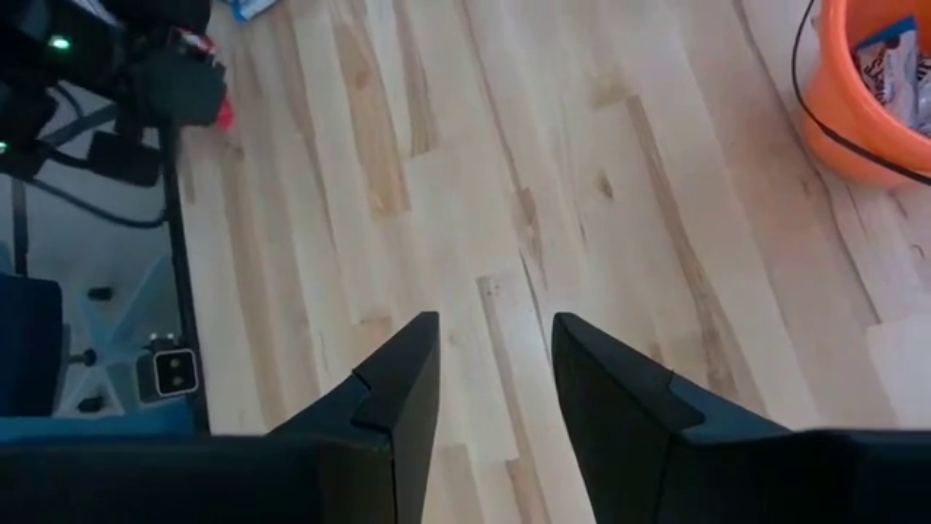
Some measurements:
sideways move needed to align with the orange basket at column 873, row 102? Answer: Right: 18.9 centimetres
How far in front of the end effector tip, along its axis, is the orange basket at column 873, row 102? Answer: 14.5 centimetres
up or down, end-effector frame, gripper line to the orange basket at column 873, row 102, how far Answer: Up: 4.7 centimetres
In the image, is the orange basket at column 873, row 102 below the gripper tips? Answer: No
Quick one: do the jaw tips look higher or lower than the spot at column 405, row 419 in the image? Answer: Higher
